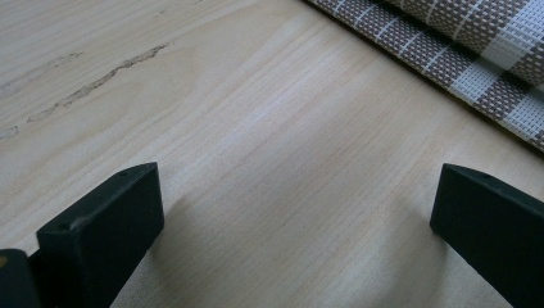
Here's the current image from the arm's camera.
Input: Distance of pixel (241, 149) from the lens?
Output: 4.3 in
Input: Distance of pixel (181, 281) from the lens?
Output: 3.5 in
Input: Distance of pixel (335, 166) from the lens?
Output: 4.2 in
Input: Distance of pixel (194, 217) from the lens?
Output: 3.9 in
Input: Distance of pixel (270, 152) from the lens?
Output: 4.3 in
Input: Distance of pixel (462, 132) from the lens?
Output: 4.5 in
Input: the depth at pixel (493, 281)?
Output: 2.6 in
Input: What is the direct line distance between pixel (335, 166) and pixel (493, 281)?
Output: 2.2 in
